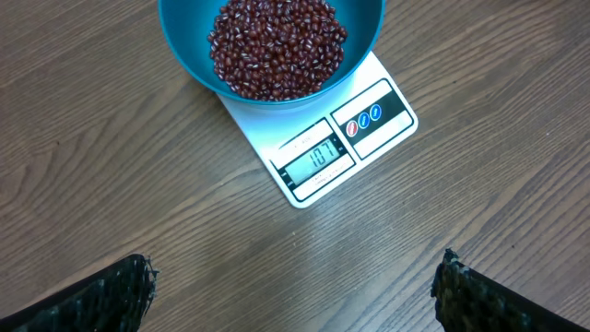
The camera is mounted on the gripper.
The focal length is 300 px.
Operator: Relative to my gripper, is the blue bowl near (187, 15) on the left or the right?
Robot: left
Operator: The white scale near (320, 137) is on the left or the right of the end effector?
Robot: right
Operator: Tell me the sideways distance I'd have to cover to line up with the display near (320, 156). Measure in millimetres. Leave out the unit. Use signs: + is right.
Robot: 24
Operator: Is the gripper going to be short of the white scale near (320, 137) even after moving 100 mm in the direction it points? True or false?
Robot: True.
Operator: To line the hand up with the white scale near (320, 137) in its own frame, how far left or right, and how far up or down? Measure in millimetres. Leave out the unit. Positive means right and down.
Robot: (24, 30)
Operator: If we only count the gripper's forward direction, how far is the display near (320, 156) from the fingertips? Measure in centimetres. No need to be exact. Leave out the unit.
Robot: 19
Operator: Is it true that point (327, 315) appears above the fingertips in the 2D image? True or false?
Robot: False.
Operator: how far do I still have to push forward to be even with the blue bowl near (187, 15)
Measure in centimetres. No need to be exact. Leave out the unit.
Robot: 21
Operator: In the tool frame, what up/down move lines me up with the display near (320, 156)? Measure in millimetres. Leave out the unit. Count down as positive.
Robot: 46
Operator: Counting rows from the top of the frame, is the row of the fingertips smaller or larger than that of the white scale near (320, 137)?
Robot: Larger.
